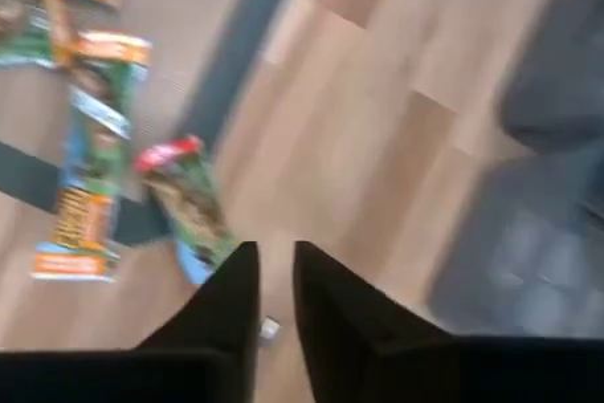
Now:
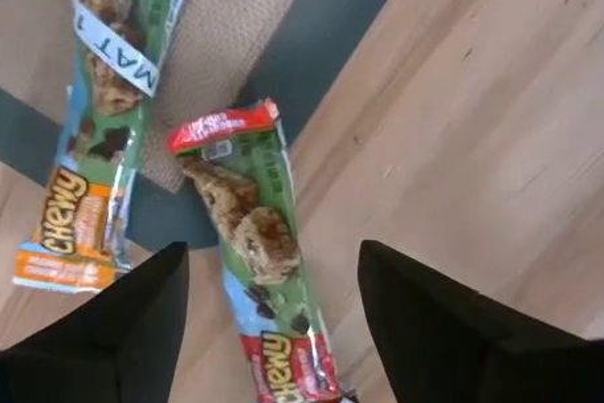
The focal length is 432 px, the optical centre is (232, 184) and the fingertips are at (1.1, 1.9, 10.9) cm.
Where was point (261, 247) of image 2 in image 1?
[203, 221]
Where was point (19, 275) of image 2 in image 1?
[37, 270]
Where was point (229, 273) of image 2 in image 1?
[183, 244]
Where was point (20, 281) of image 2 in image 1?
[38, 276]
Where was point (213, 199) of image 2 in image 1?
[171, 196]
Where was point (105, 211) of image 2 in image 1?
[101, 213]
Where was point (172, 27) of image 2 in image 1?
[132, 100]
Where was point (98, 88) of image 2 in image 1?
[94, 137]
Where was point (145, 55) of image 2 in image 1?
[122, 115]
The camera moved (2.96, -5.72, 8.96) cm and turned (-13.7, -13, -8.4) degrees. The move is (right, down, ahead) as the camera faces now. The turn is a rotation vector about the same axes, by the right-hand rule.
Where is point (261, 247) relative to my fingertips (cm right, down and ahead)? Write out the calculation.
Match in image 1: (203, 221)
Lens distortion: small
With the camera's turn undone = (203, 221) rotated by (13.7, 13, 8.4) degrees = (304, 119)
Disparity in y = 119 - 247 = -128 px
Pixels from centre = 119 - 184 = -65 px
Depth = (focal length × move down - pixels from centre × move ahead) / disparity = (432 × (-5.72) - (-65) × 8.96) / (-128) = (-2471.04 - (-582.4)) / (-128) = -1888.64 / (-128) = 14.8 cm
Right of the camera = (x - centre x) × depth / focal length = (261 - 232) × 14.8 / 432 = 1.0 cm
Down from the camera = (y - centre y) × depth / focal length = (247 - 184) × 14.8 / 432 = 2.2 cm
Offset = (right, down, depth) - fingertips = (1.0, 2.2, 14.8) - (1.1, 1.9, 10.9) = (-0.1, 0.3, 3.9) cm
Between the fingers? no
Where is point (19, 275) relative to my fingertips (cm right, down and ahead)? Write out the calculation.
Match in image 1: (37, 270)
Lens distortion: small
With the camera's turn undone = (37, 270) rotated by (13.7, 13, 8.4) degrees = (145, 143)
Disparity in y = 143 - 275 = -132 px
Pixels from centre = 143 - 184 = -41 px
Depth = (focal length × move down - pixels from centre × move ahead) / disparity = (432 × (-5.72) - (-41) × 8.96) / (-132) = (-2471.04 - (-367.36)) / (-132) = -2103.68 / (-132) = 15.9 cm
Right of the camera = (x - centre x) × depth / focal length = (19 - 232) × 15.9 / 432 = -7.8 cm
Down from the camera = (y - centre y) × depth / focal length = (275 - 184) × 15.9 / 432 = 3.3 cm
Offset = (right, down, depth) - fingertips = (-7.8, 3.3, 15.9) - (1.1, 1.9, 10.9) = (-8.9, 1.4, 5.0) cm
Between the fingers? no
